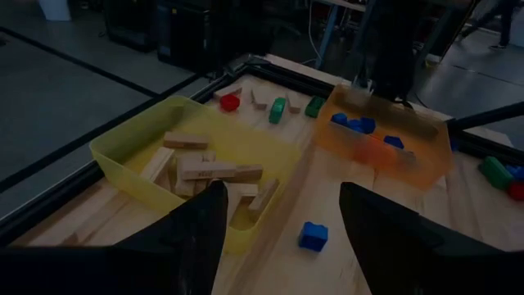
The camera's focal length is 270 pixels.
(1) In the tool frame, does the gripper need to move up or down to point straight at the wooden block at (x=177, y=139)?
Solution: down
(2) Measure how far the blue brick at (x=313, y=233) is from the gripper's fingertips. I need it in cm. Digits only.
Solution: 26.0
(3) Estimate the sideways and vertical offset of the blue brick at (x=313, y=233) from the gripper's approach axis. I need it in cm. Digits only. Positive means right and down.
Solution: 5.5, 16.7
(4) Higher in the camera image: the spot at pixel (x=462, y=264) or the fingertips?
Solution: the fingertips
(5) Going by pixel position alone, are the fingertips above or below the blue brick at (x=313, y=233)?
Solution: above
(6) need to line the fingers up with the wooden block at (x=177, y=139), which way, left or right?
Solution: left
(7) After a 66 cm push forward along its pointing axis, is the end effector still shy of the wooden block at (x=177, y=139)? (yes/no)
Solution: no
